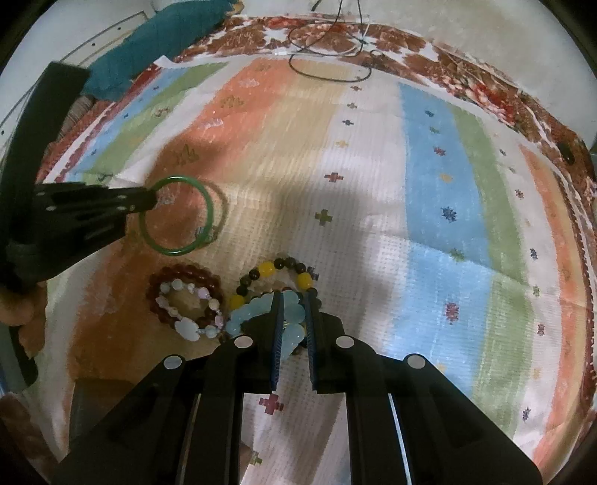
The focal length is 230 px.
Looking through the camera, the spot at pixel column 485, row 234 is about 20.9 centimeters away.
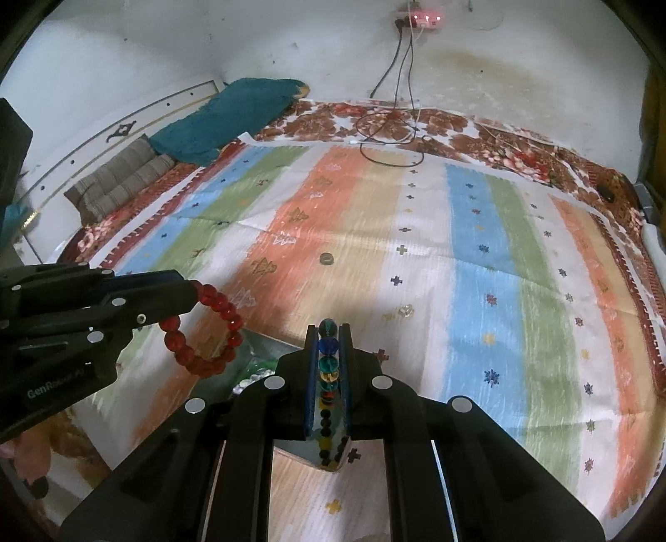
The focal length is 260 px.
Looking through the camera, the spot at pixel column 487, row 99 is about 65.9 centimeters away.
